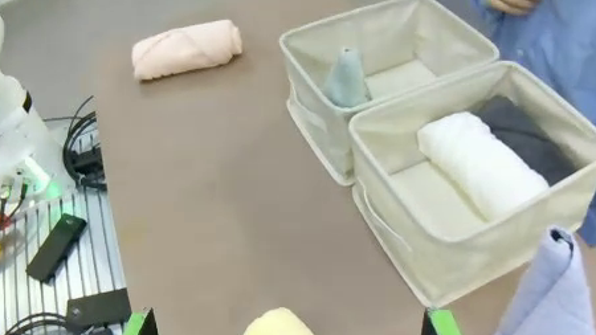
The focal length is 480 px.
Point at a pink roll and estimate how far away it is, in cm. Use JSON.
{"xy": [201, 47], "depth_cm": 88.4}
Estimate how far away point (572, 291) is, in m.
0.372
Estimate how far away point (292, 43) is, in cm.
73.0
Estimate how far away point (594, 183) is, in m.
0.508
